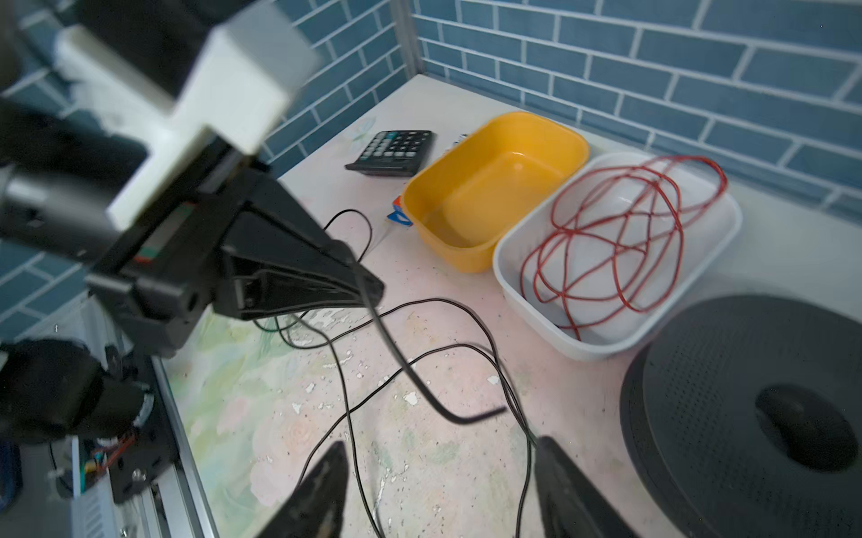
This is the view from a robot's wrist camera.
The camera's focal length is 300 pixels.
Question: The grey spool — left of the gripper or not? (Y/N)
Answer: N

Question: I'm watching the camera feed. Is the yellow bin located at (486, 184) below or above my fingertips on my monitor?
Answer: above

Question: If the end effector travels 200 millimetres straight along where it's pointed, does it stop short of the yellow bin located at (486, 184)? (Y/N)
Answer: Y

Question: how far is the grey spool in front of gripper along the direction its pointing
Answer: around 103 millimetres

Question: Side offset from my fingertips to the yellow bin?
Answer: right 84 millimetres

